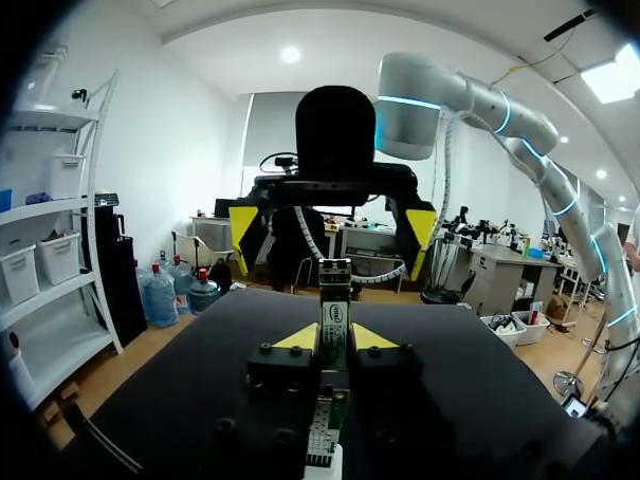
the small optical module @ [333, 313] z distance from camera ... 10.5 cm
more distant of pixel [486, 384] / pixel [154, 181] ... pixel [154, 181]
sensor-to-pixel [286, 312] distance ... 49.5 cm
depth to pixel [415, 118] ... 25.9 cm
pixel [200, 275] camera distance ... 140.9 cm
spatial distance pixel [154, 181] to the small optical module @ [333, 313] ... 241.8 cm
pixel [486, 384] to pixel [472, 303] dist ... 174.3 cm
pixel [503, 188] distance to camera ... 233.6 cm
